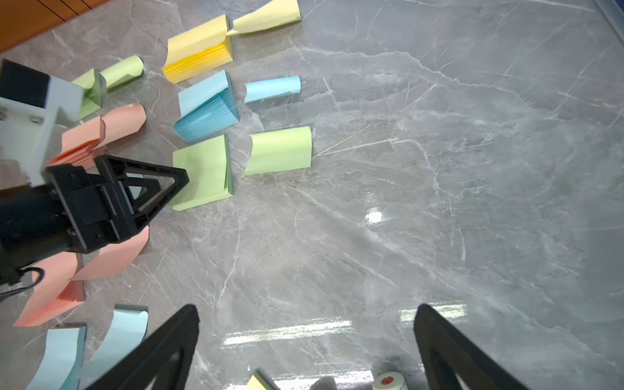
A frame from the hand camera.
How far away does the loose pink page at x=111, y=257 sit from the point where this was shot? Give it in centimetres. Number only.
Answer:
28.4
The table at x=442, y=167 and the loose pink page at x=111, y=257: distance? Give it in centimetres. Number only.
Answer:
40.9
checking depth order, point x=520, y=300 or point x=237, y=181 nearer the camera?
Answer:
point x=520, y=300
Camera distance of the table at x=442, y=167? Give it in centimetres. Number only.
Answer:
23.0
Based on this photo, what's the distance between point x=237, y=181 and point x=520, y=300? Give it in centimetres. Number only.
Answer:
30.0
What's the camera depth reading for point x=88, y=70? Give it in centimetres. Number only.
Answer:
38.5
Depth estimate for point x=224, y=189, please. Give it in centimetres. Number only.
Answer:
25.7
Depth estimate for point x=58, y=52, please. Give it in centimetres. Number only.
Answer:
41.7
